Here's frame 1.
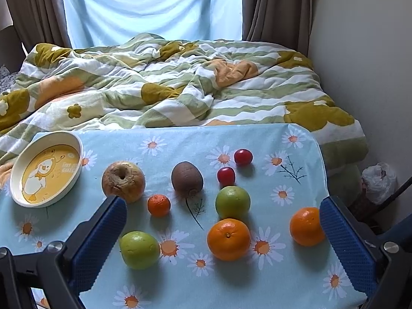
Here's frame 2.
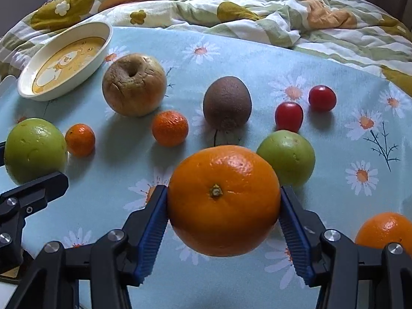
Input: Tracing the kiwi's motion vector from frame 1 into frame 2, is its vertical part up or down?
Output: up
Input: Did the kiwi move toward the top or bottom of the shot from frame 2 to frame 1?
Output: bottom
